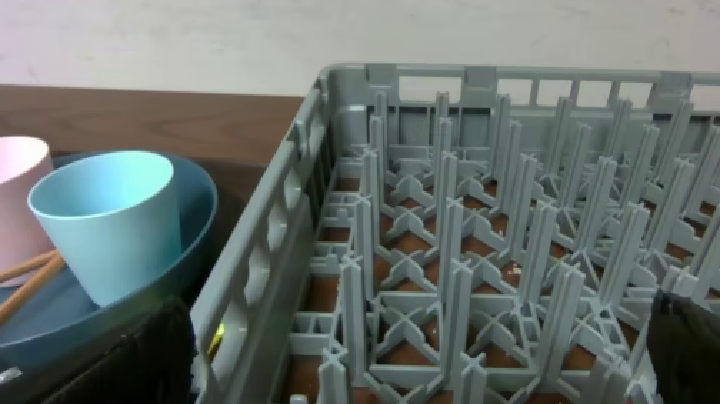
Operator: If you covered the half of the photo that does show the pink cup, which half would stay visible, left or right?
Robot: right
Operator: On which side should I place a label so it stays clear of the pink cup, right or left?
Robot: right
